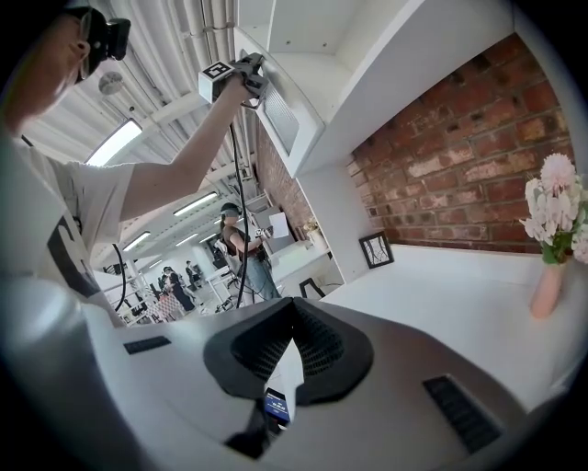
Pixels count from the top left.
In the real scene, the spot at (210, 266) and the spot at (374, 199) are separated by four hundred sixty-seven centimetres, point to point.
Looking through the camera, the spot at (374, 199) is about sixty centimetres away.
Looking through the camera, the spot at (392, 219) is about fifty-five centimetres away.
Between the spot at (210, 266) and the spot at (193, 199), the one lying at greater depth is the spot at (210, 266).
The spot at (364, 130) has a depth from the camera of thirty-three centimetres.
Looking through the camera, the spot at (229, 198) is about three hundred eighty-four centimetres away.
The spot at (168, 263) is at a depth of three hundred fifty-nine centimetres.
